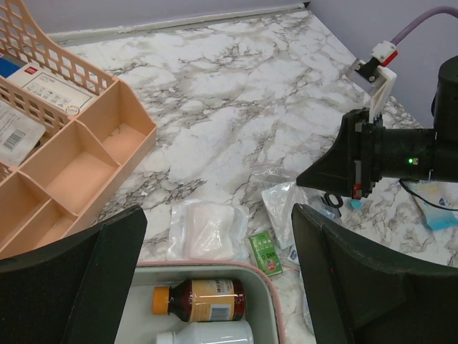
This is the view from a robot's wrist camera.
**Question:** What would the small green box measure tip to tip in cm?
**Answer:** 5.7 centimeters.

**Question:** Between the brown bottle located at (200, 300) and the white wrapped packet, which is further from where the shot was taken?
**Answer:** The white wrapped packet.

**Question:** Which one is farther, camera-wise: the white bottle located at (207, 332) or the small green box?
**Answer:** The small green box.

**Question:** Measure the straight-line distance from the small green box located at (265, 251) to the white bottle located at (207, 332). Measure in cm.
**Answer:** 12.7 centimeters.

